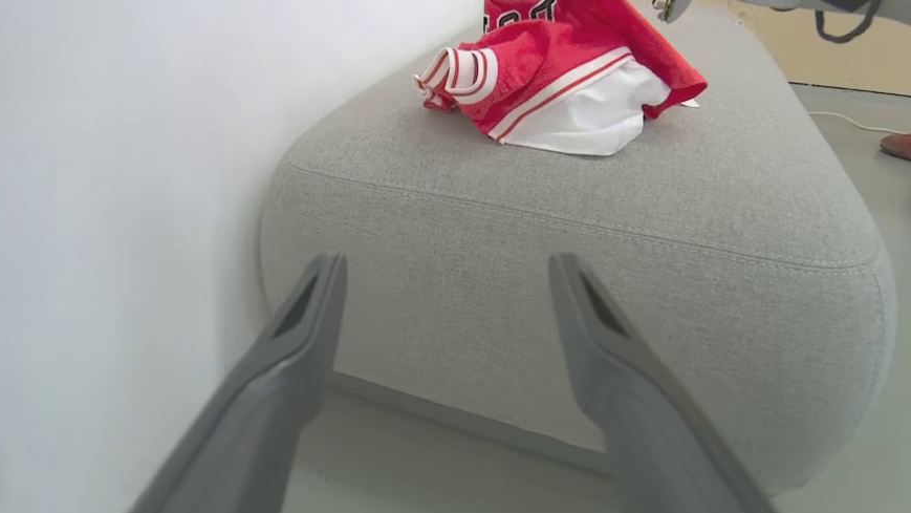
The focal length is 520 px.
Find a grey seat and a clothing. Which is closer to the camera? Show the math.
Grey seat: pixel (717, 223), depth ≈ 38.0 cm
Clothing: pixel (568, 71), depth ≈ 43.0 cm
Compare the depths: 38.0 < 43.0
Answer: grey seat
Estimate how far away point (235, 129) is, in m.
0.521
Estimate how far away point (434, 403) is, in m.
0.527
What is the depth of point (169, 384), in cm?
50.4
